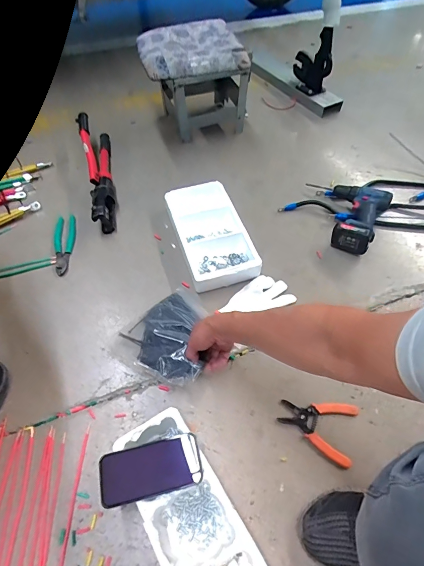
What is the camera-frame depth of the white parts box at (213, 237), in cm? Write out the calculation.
Opposite edges: (197, 184), (231, 285)
Actual size parallel to the image plane: about 28.3 cm
Apparent size = sqrt((231 - 197)^2 + (285 - 184)^2) = 107 px
Focal length: about 350 px
Distance from the camera = focal length * actual size / apparent size = 350 * 28.3 / 107 = 92.6 cm
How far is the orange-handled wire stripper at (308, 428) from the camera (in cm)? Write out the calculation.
Opposite edges: (284, 407), (357, 407)
Actual size parallel to the image plane: about 14.2 cm
Apparent size = 357 - 284 = 73 px
Distance from the camera = focal length * actual size / apparent size = 350 * 14.2 / 73 = 68.1 cm
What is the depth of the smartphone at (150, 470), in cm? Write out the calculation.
Opposite edges: (99, 483), (200, 457)
Actual size parallel to the image plane: about 16.6 cm
Apparent size = sqrt((200 - 99)^2 + (483 - 457)^2) = 104 px
Distance from the camera = focal length * actual size / apparent size = 350 * 16.6 / 104 = 55.9 cm
